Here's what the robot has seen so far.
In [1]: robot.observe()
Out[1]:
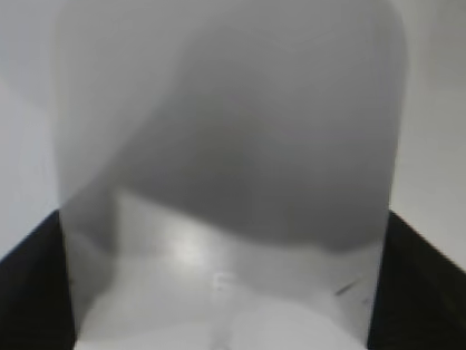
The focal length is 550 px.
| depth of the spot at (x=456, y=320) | 7.9 centimeters |
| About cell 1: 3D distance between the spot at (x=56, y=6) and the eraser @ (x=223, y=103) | 14.2 centimeters |
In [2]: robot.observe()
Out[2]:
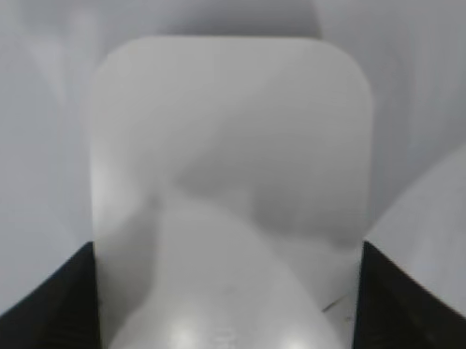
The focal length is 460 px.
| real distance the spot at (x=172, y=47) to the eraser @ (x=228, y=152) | 2.5 centimeters |
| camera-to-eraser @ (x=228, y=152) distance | 9.9 centimeters |
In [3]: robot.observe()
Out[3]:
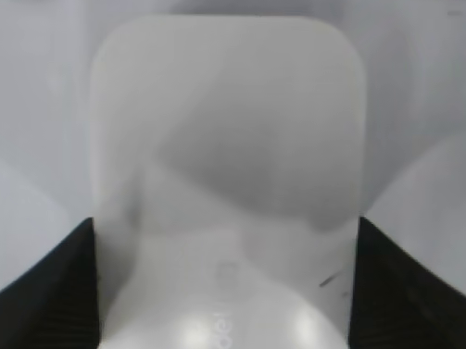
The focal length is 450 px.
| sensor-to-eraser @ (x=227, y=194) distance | 10.0 centimeters |
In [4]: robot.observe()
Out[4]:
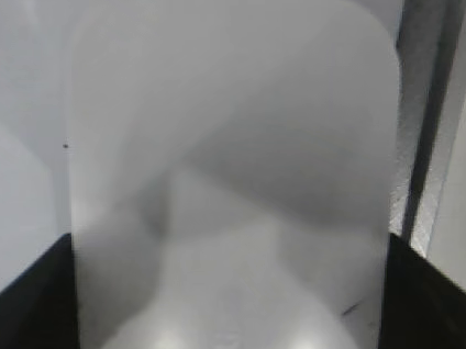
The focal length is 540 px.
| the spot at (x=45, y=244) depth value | 15.3 centimeters |
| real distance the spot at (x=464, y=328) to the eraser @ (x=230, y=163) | 4.5 centimeters |
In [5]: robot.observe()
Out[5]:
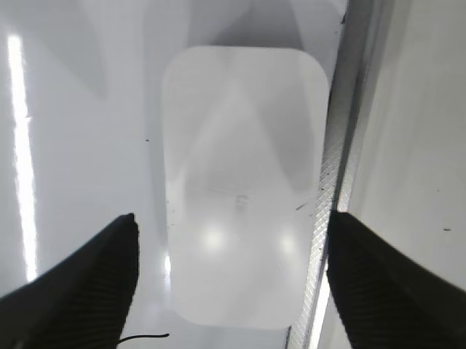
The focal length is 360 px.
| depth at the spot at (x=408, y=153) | 16.3 centimeters |
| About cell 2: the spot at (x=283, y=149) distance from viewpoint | 9.9 centimeters |
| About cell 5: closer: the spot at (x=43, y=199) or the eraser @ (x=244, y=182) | the eraser @ (x=244, y=182) |
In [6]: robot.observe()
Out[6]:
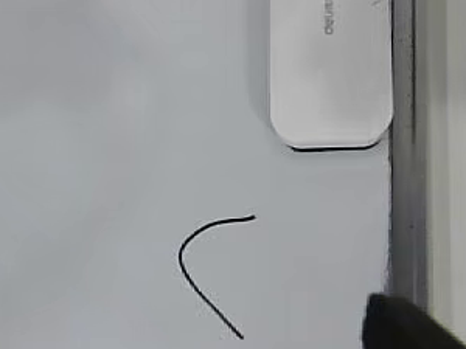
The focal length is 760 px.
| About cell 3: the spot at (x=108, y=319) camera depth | 11.2 centimeters |
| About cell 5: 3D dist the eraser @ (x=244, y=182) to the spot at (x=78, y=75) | 8.6 centimeters |
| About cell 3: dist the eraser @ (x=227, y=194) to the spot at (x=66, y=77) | 5.4 centimeters |
